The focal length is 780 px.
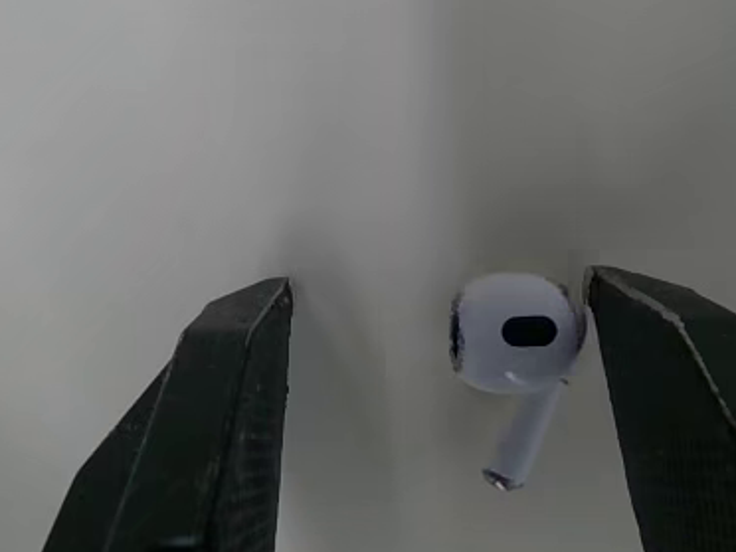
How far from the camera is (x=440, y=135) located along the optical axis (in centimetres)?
10.0

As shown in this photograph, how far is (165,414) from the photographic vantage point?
0.071m

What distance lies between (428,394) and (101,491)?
0.057 m

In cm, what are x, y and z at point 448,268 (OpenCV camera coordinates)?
(1.1, -0.1, 10.8)

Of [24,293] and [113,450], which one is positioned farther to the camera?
[24,293]

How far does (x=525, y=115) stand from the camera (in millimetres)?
99

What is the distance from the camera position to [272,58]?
97 mm

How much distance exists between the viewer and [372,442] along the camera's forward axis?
0.117 m

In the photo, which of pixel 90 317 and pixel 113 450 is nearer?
pixel 113 450

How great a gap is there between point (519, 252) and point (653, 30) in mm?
34

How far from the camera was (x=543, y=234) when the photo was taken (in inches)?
4.16

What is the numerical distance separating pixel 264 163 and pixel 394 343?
0.104ft

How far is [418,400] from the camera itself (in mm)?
115

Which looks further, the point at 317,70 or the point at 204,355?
the point at 317,70

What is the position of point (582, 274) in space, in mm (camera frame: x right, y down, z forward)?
(30, 0, 109)

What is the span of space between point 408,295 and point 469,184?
18 mm

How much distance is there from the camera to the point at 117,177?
104mm

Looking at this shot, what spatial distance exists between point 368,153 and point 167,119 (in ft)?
0.088

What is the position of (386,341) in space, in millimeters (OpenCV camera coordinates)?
(3, 9, 112)

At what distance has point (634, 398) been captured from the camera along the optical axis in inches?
3.58

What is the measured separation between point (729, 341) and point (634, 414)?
0.020 m
